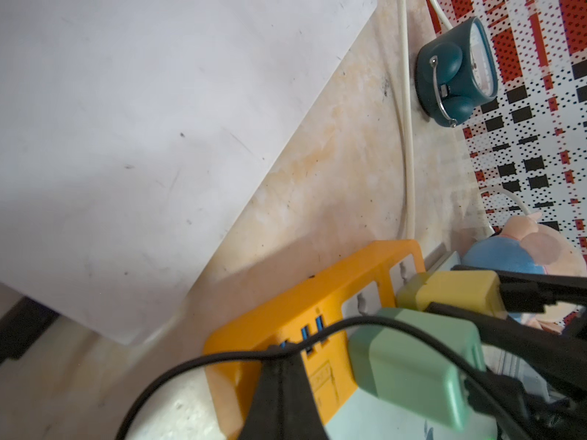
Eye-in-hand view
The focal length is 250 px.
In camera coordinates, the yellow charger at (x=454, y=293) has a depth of 5.7 inches.
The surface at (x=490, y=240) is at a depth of 11.6 inches.
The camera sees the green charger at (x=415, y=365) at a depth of 4.1 inches.
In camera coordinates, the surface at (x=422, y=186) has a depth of 10.9 inches.
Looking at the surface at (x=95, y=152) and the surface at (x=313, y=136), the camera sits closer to the surface at (x=95, y=152).
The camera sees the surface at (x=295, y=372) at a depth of 3.1 inches.
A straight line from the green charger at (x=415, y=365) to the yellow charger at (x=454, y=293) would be 2.4 inches long.
